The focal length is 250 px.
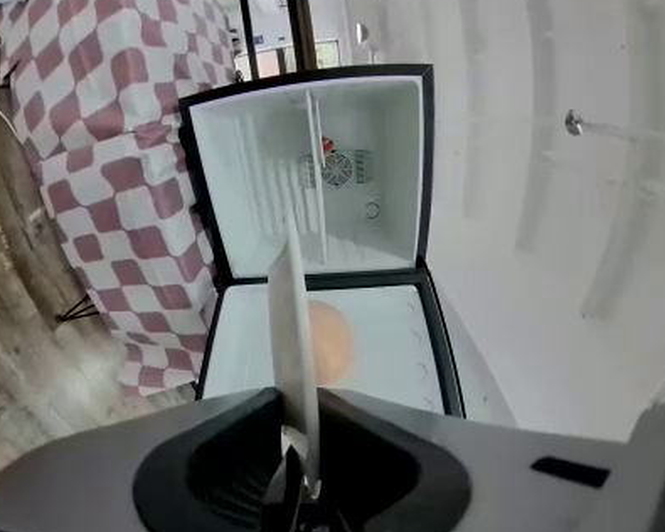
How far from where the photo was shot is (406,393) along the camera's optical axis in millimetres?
380

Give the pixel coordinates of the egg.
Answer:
(334, 340)

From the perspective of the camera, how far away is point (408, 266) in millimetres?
547

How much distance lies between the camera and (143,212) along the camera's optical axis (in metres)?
0.365

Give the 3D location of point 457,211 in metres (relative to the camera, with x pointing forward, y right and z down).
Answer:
(3.131, 1.610, -0.699)

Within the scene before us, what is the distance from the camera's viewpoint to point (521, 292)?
2.596 meters

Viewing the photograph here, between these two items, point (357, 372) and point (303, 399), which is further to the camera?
point (357, 372)

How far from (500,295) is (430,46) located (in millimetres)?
2995

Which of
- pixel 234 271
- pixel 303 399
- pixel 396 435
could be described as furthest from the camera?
pixel 234 271

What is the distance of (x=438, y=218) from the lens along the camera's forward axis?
3.262 metres

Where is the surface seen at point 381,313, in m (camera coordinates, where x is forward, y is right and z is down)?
(0.471, 0.092, 0.089)

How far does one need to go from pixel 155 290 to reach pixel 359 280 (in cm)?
41.9

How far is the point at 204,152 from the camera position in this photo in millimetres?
419

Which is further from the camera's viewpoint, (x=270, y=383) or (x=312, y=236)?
(x=312, y=236)

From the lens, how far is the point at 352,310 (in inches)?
18.81

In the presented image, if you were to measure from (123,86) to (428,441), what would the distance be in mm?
521

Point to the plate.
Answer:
(292, 322)

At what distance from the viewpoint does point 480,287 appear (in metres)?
2.719

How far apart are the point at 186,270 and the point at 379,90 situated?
0.499 meters
